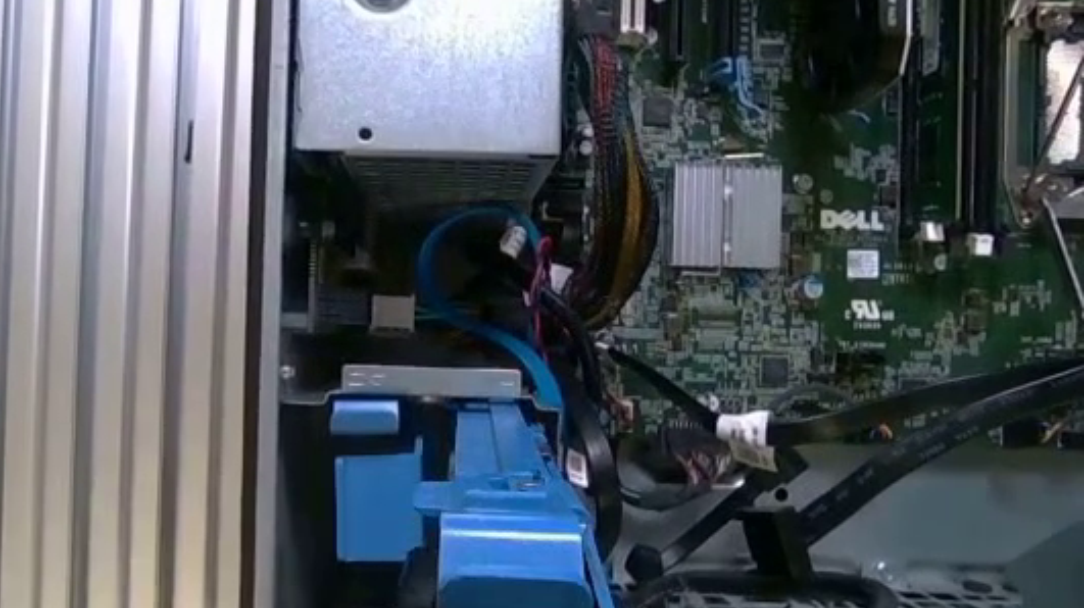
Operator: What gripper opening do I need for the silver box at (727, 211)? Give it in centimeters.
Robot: The silver box at (727, 211): about 4.2 centimeters.
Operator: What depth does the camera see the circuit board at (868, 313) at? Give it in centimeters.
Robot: Around 32.9 centimeters.
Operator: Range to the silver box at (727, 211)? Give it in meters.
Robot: Around 0.323 meters.
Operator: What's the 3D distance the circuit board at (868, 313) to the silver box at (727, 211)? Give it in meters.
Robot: 0.073 meters
